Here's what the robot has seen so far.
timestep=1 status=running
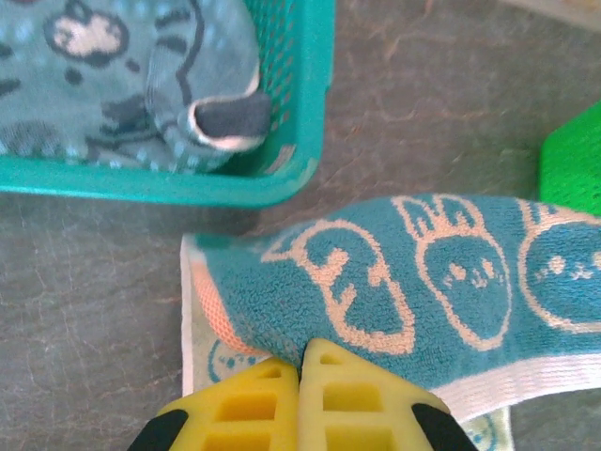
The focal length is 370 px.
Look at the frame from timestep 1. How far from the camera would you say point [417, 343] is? 111 millimeters
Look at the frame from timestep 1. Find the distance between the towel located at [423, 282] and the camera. 123 millimeters
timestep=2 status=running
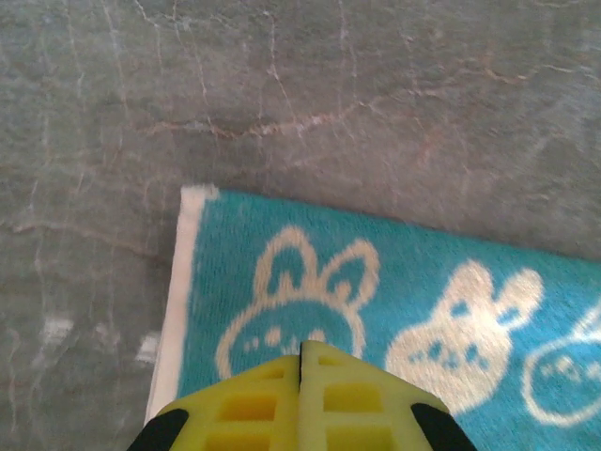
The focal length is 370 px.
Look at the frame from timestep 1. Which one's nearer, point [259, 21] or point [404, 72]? point [259, 21]
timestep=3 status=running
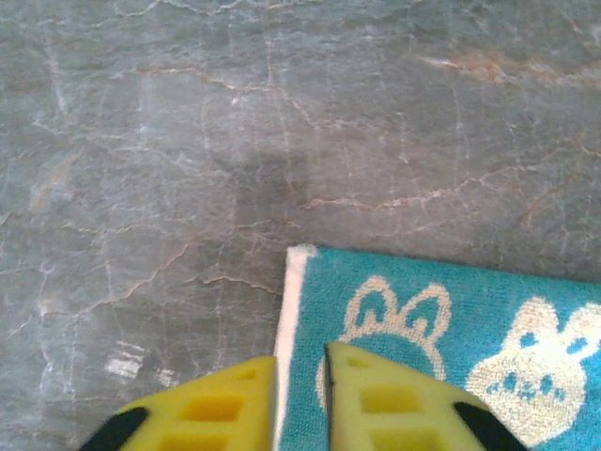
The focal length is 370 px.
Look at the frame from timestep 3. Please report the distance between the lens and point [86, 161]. 131 millimeters
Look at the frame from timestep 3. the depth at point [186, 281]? 139 millimeters
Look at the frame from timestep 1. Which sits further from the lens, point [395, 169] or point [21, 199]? point [395, 169]
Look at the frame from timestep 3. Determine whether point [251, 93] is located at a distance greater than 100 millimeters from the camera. yep
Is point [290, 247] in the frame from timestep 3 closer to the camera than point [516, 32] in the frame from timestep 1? yep
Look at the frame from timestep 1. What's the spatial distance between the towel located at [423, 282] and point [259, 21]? 215 millimeters
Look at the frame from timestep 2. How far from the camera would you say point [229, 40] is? 107 millimeters
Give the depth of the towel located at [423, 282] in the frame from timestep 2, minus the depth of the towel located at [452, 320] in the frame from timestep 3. -21 millimeters
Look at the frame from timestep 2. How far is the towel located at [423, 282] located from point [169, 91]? 100 millimeters
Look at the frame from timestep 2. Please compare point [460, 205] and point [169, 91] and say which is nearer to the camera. point [169, 91]
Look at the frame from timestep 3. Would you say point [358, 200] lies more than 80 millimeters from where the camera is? yep
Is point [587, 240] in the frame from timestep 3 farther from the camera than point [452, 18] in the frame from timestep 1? nope
